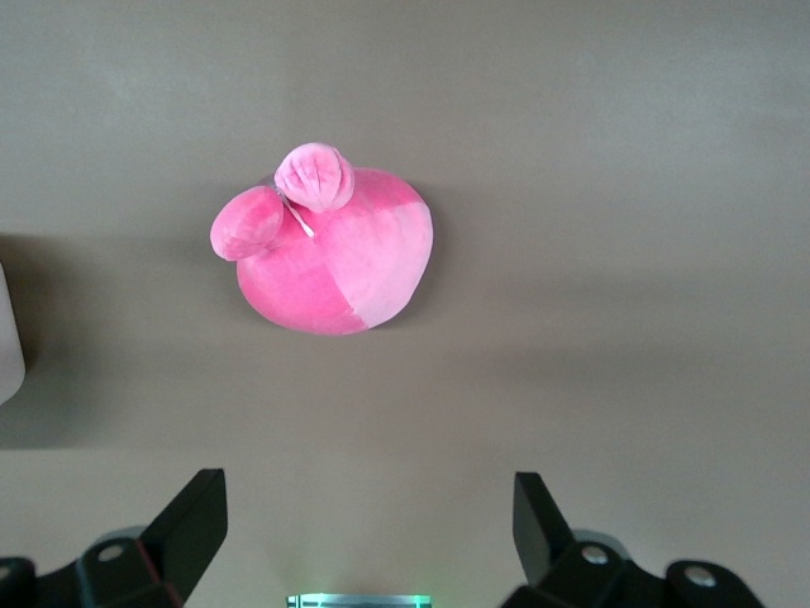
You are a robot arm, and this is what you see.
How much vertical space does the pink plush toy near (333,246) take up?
roughly 19.2 centimetres
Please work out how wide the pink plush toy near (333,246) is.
roughly 17.5 centimetres
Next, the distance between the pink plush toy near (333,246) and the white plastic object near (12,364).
roughly 40.6 centimetres
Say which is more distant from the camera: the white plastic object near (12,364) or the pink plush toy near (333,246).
the white plastic object
